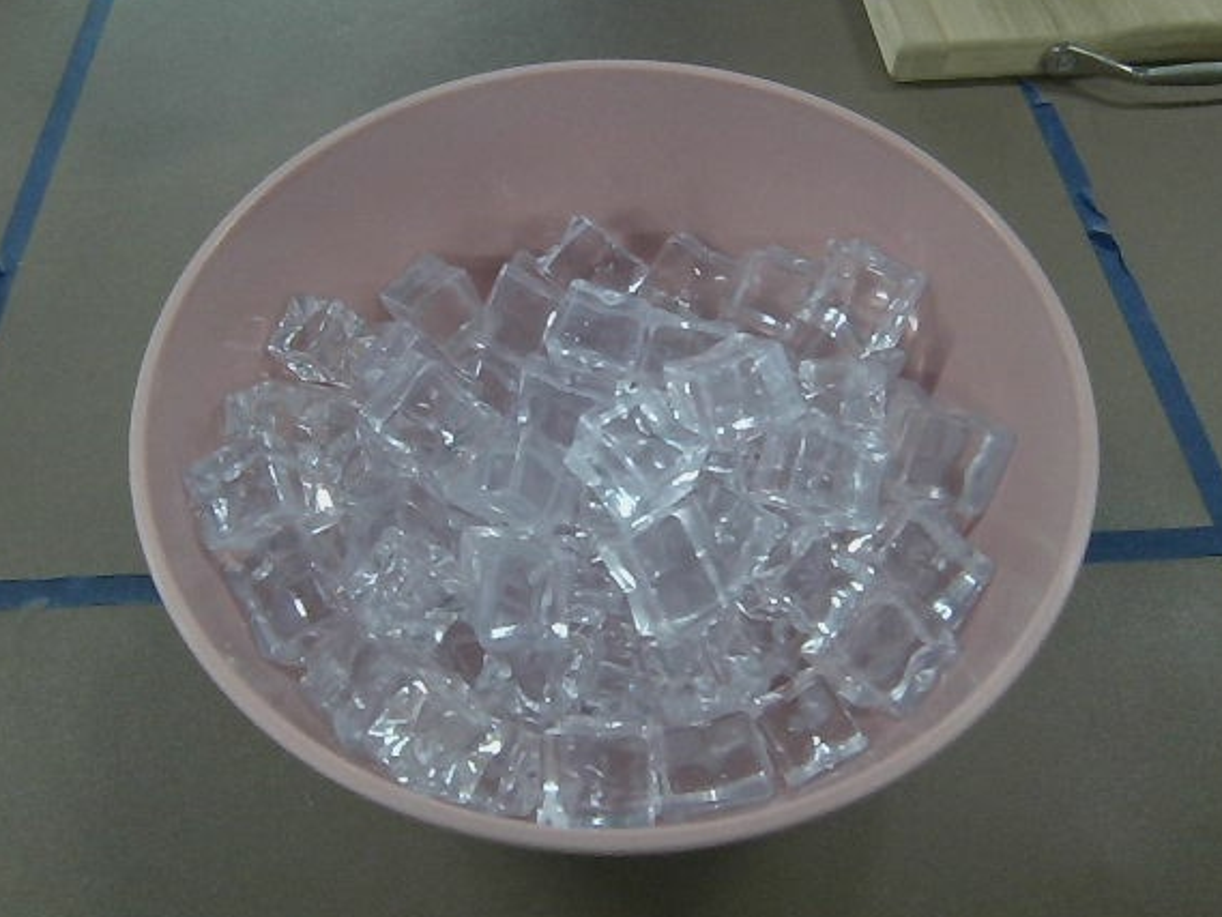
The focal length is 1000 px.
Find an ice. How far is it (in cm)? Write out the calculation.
Location: (430, 295)
Opposite edges: (410, 321), (462, 269)
Size in the image = sqrt((462 - 410)^2 + (321 - 269)^2) = 74 px
Actual size ≈ 2.1 cm
Depth = focal length * actual size / size in the image = 1000 * 2.1 / 74 = 28.4 cm
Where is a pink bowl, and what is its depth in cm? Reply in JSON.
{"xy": [473, 170], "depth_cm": 28.0}
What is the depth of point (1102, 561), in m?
0.297
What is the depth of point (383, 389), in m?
0.248
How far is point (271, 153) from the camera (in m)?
0.395
